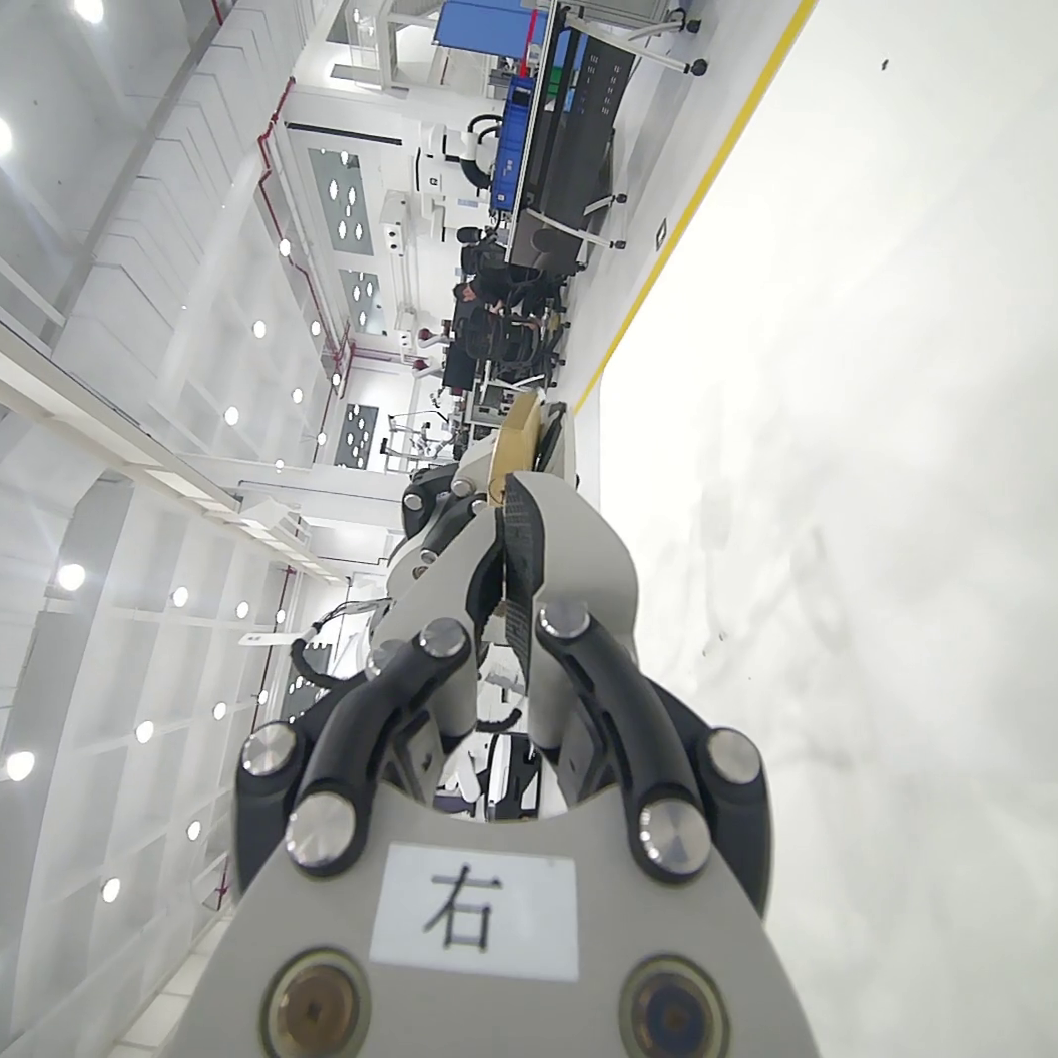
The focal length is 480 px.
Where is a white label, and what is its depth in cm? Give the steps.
Location: (451, 909)
Edges: (378, 902), (576, 921)
Size in the image = √((576 - 378)² + (921 - 902)²) = 199 px
True size ≈ 2.1 cm
Distance = focal length · true size / size in the image = 480 · 2.1 / 199 = 5.1 cm
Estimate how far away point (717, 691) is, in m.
0.29
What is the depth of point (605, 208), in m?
3.48
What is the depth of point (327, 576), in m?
6.35
